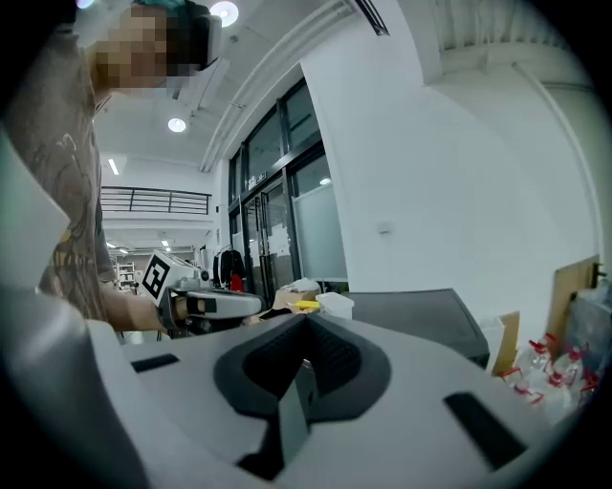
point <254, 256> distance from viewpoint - 3026 millimetres
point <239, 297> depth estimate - 170 millimetres
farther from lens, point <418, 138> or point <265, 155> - point <265, 155>
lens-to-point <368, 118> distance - 1000 millimetres
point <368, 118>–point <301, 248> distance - 1782 millimetres
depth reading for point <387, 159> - 955 millimetres
